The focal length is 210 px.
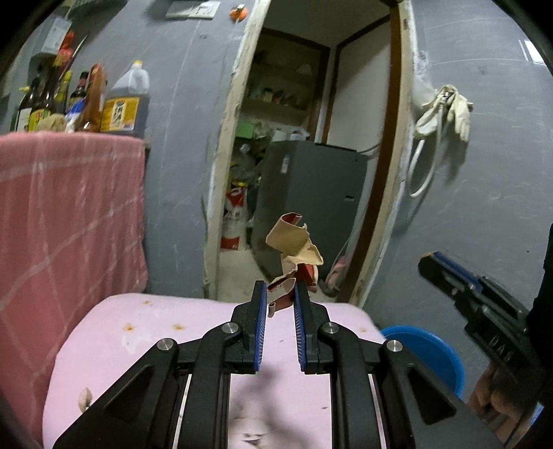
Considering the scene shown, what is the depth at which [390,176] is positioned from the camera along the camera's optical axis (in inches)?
32.43

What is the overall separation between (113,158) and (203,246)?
0.431 metres

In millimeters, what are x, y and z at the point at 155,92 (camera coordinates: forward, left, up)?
(445, 364, 418)

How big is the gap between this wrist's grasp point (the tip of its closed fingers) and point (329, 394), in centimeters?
16.8

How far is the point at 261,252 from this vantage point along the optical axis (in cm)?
141.9

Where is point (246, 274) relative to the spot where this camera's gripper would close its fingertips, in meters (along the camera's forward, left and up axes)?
(1.230, 0.207, -0.237)

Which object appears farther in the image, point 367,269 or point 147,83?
point 367,269

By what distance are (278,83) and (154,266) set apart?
6.099 feet

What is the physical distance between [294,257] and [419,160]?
0.958 metres

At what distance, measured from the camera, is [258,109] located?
1683 mm

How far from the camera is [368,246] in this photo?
94.6 cm

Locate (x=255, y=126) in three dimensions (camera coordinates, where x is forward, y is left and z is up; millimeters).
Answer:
(1680, 195, 933)

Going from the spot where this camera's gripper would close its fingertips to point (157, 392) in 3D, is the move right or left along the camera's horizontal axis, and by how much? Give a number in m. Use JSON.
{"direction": "left", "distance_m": 0.033}

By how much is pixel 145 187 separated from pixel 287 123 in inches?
63.82

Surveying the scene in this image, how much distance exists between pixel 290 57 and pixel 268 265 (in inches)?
75.29

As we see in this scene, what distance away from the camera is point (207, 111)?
0.527 m

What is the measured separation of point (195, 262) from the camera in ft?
2.243

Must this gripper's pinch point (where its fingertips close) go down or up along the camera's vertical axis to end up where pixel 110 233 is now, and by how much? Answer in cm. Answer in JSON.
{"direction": "up", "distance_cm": 3.5}

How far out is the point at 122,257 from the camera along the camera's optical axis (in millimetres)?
382

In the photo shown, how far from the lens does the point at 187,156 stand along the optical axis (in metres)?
0.557

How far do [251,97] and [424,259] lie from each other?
196.2 cm

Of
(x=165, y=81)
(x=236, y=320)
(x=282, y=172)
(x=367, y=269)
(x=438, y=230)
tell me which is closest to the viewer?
(x=236, y=320)

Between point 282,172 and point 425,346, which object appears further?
point 282,172

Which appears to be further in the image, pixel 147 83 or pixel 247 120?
pixel 247 120

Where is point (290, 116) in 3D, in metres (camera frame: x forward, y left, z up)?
(1.781, -0.115, 1.101)

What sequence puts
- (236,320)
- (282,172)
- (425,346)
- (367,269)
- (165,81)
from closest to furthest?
(236,320) < (425,346) < (165,81) < (367,269) < (282,172)

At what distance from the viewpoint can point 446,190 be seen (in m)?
0.663
